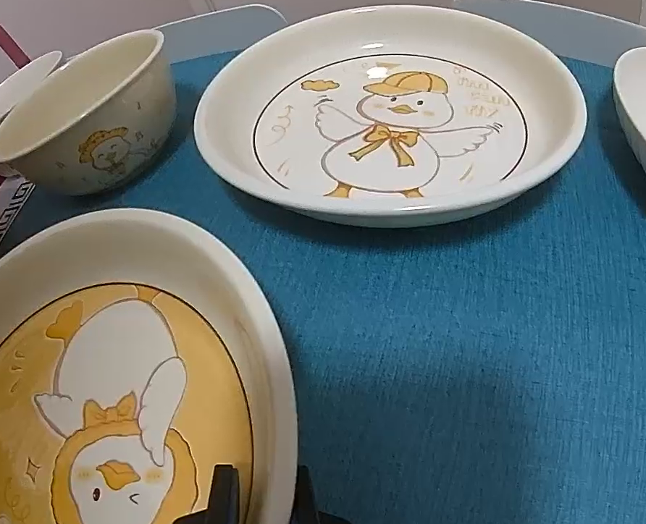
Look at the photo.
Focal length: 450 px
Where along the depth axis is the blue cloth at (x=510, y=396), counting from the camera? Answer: 128 mm.
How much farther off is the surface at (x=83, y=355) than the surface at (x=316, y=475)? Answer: 33 mm.
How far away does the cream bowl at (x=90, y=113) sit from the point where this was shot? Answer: 183 mm.
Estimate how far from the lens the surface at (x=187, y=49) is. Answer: 293 mm.
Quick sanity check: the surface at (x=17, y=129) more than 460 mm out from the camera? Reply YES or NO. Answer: NO.
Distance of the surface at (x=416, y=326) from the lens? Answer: 148 mm.
